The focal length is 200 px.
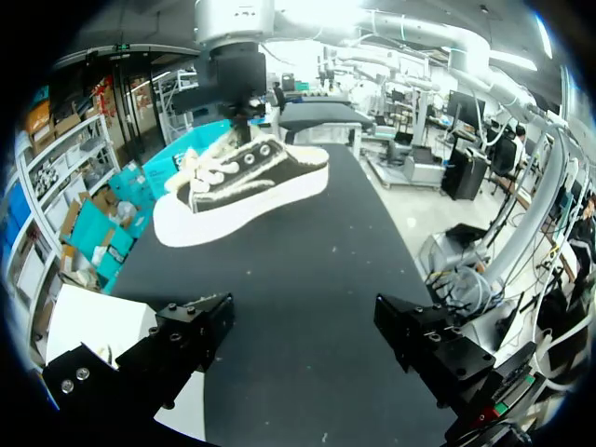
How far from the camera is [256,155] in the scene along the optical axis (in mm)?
189

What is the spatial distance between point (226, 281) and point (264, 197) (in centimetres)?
20.3

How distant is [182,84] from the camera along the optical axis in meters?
2.24

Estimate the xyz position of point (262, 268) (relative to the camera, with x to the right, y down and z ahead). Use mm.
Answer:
(-74, 71, 345)

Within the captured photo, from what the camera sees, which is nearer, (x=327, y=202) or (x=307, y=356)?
(x=307, y=356)

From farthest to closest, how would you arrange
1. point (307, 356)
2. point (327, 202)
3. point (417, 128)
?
point (417, 128) > point (327, 202) > point (307, 356)

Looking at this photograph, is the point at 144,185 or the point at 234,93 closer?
the point at 234,93

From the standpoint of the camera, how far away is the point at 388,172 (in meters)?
1.97

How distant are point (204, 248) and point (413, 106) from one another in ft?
7.90

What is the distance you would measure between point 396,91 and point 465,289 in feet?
11.14

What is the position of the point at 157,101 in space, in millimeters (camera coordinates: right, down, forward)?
(-2630, -2316, 2242)

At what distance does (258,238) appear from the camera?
40.1 centimetres

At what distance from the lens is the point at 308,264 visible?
34.8cm

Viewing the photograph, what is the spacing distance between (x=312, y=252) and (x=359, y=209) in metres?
0.17

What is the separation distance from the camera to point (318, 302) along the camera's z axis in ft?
0.96

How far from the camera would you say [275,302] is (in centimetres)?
29.5

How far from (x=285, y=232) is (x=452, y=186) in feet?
7.12

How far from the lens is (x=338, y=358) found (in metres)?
0.23

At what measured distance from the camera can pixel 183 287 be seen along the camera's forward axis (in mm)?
313

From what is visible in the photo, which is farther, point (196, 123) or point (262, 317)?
point (196, 123)

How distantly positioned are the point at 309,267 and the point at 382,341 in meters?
0.18

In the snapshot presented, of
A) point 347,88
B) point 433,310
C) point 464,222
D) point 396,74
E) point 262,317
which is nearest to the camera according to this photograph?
point 433,310

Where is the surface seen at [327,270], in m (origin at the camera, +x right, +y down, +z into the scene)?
(0.042, 0.072, 0.337)
